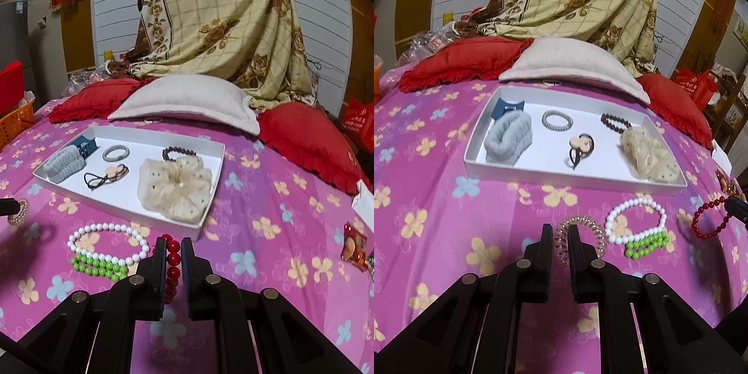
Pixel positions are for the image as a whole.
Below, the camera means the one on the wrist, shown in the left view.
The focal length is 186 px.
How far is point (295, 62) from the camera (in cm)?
59.7
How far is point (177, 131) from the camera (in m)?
0.456
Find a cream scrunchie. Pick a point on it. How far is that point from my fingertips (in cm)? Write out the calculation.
Where the fingertips would meet: at (171, 247), depth ≈ 12.9 cm
Cream scrunchie: at (175, 187), depth ≈ 26.1 cm
Ahead = object depth − fingertip depth = 26.1 − 12.9 = 13.2 cm
Right of the fingertips ≈ 0.8 cm
Down from the fingertips ≈ -4.9 cm
Straight-line distance = √(ahead² + right² + down²) = √(13.2² + 0.8² + (-4.9)²) = 14.1 cm
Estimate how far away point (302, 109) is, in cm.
40.9
